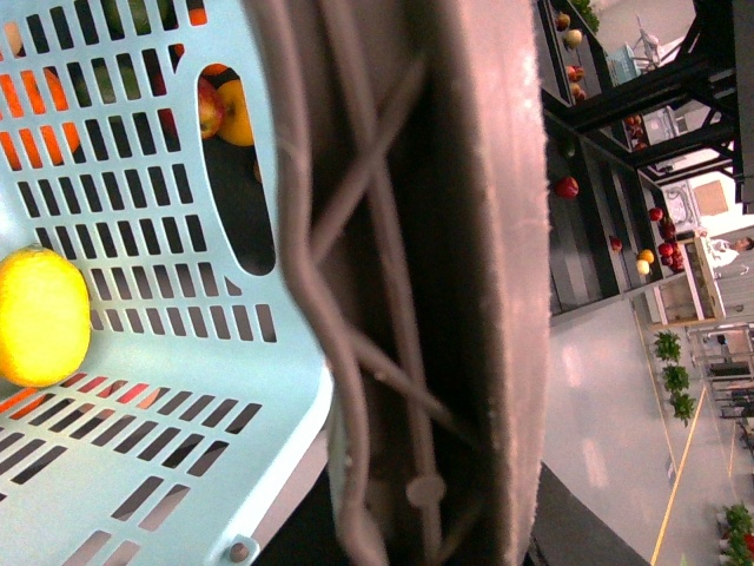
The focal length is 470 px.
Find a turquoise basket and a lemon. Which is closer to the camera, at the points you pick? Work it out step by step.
Turquoise basket: at (153, 459), depth ≈ 22.5 cm
Lemon: at (45, 330), depth ≈ 25.4 cm
Compare the depths: 22.5 < 25.4
Closer to the camera: turquoise basket
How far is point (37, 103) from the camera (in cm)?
25.0
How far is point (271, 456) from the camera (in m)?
0.21
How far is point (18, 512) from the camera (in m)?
0.21
